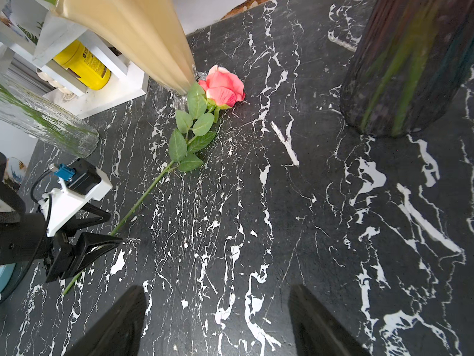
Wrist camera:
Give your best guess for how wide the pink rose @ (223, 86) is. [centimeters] 6.2cm
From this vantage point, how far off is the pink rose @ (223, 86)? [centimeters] 32.5cm
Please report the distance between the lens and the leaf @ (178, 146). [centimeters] 35.6cm
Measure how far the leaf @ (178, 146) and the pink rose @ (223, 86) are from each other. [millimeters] 119mm
